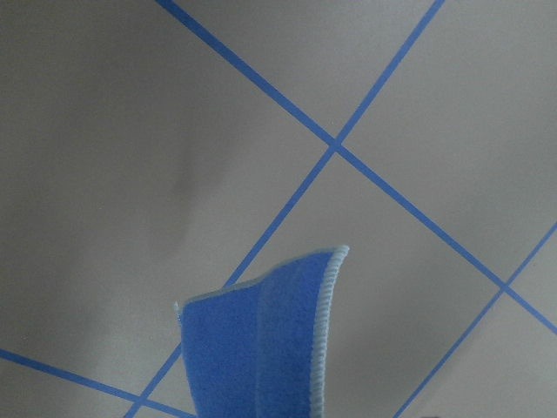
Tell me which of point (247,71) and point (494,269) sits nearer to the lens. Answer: point (247,71)
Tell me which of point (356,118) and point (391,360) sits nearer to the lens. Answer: point (356,118)
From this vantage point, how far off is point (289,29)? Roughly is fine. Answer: roughly 16 inches
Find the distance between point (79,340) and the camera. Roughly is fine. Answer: roughly 18 inches
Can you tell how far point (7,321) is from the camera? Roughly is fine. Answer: roughly 17 inches
